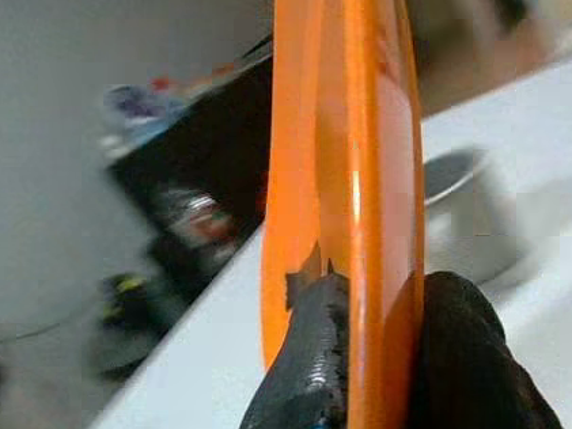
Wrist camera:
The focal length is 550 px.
**What's the depth to point (477,262)?**
14.8 in

**What's the depth to point (474,297)?**
3.1 in

**What's the depth to point (374,102)?**
2.5 in

